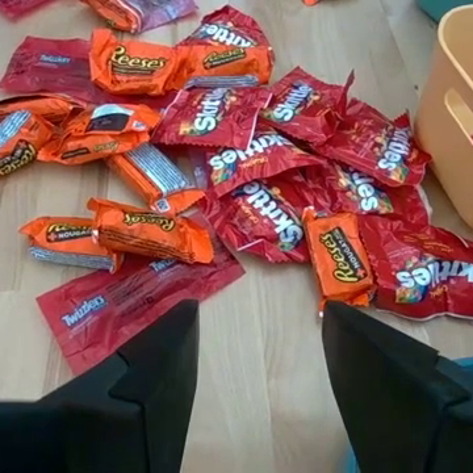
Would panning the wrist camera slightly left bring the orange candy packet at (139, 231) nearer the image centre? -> yes
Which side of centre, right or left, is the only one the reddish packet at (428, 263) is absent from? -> left
